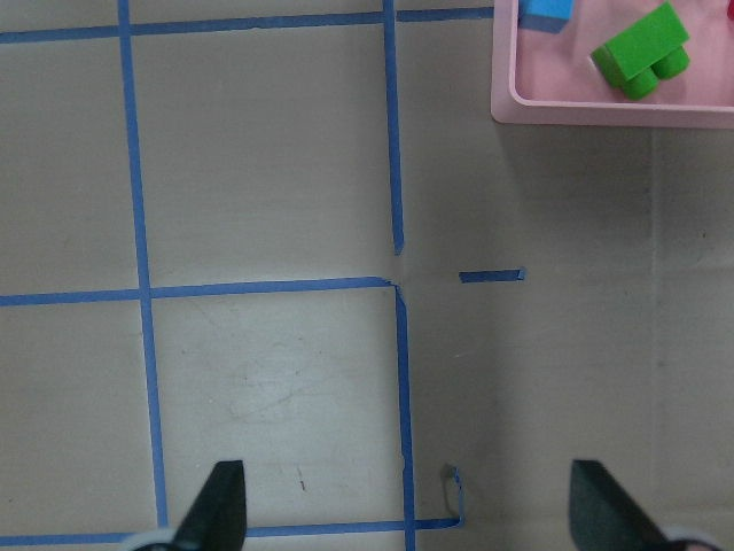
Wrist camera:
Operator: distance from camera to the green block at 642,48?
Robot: roughly 44.7 cm
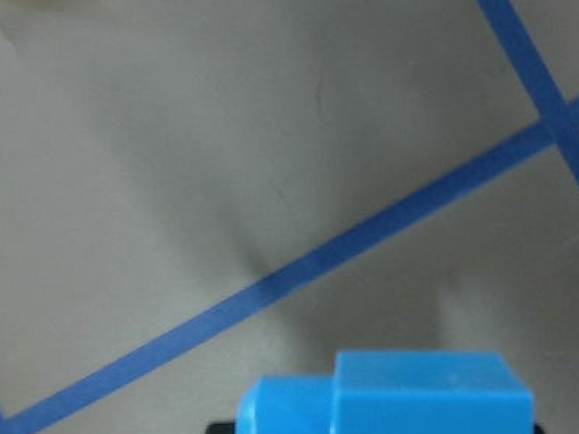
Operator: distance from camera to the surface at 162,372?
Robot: roughly 26.2 cm
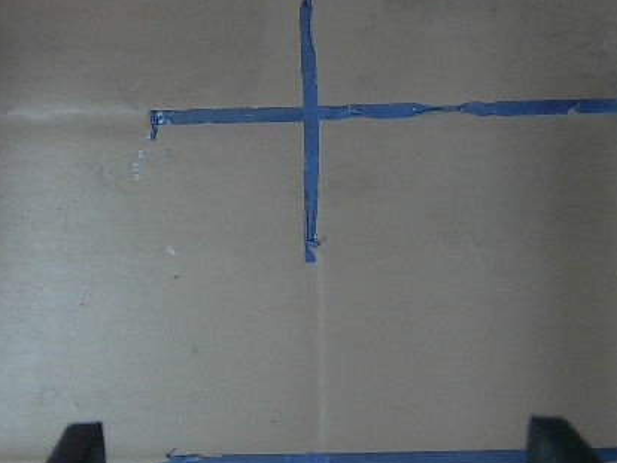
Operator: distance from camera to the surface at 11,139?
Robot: roughly 46.0 cm
